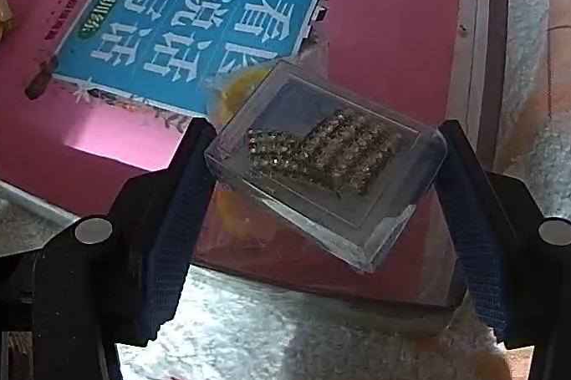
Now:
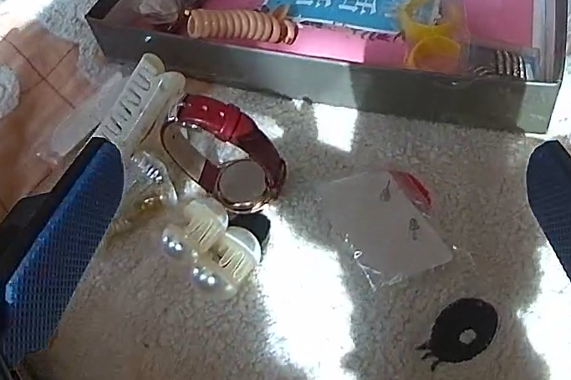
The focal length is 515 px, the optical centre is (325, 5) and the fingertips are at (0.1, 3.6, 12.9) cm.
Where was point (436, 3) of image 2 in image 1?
[279, 77]
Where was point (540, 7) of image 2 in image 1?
[462, 69]
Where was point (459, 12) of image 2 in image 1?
[321, 83]
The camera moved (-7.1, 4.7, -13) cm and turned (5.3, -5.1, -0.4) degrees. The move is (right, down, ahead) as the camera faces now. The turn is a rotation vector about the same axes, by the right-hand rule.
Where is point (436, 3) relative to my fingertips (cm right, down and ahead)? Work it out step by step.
In image 1: (279, 77)
Lens distortion: small
Corrected for the turn = (279, 77) rotated by (-5.3, 5.1, 0.4) degrees = (324, 126)
Shift in y = 126 - 3 = 123 px
Pixels from centre = 126 - 5 = 121 px
Depth = (focal length · move down - pixels from centre · move ahead) / shift = (515 · 4.7 - 121 · (-13)) / 123 = (2420.5 - (-1573)) / 123 = 3993.5 / 123 = 32.5 cm
Right of the camera = (x - centre x) · depth / focal length = (436 - 325) · 32.5 / 515 = 7.0 cm
Down from the camera = (y - centre y) · depth / focal length = (3 - 5) · 32.5 / 515 = -0.1 cm
Offset = (right, down, depth) - fingertips = (7.0, -0.1, 32.5) - (0.1, 3.6, 12.9) = (6.9, -3.7, 19.6) cm
Between the fingers? no
